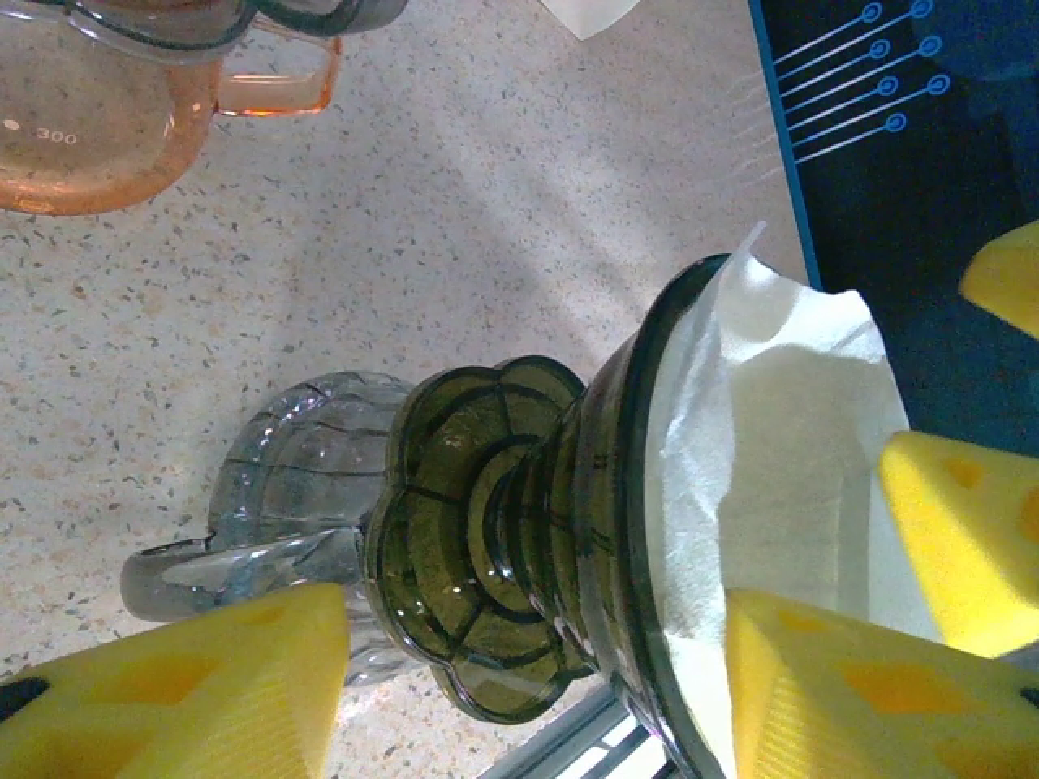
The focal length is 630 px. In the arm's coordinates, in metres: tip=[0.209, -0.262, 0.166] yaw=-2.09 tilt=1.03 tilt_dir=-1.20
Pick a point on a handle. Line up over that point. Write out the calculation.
Handle: pixel (247, 93)
Going straight down, the gripper lands at: (179, 581)
Error right in the picture ≈ -0.010 m, ignoring height (the point only appears right of the landing spot because of the viewpoint)
Error up in the picture ≈ 0.158 m
Picture right, in the arm's axes = (cos(yaw), sin(yaw)) = (cos(-2.09), sin(-2.09)) = (-0.496, -0.868)
Picture up, in the arm's axes = (-sin(yaw), cos(yaw)) = (0.868, -0.496)
Move = error right × picture right + error up × picture up = -0.010 × (-0.496, -0.868) + 0.158 × (0.868, -0.496) = (0.142, -0.070) m
Goal = tip + move = (0.209, -0.262) + (0.142, -0.070) = (0.351, -0.332) m
Length of the move = √(0.142² + (-0.070)²) = 0.158 m
Already lined up (within 0.02 m)? 0.158 ≥ 0.02, so no
